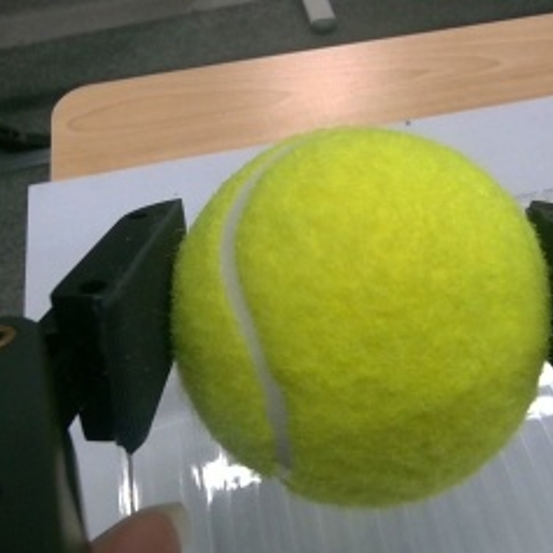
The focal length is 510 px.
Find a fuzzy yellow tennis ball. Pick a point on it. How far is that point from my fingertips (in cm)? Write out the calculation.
Where the fingertips would meet: pixel (344, 258), depth ≈ 10.8 cm
Fuzzy yellow tennis ball: pixel (360, 318), depth ≈ 7.7 cm
Ahead = object depth - fingertip depth = 7.7 - 10.8 = -3.1 cm
Right of the fingertips ≈ 0.1 cm
Down from the fingertips ≈ 1.0 cm
Total distance = √(ahead² + right² + down²) = √((-3.1)² + 0.1² + 1.0²) = 3.3 cm
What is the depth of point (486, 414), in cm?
8.3
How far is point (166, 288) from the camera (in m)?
0.10
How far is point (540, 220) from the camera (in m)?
0.10
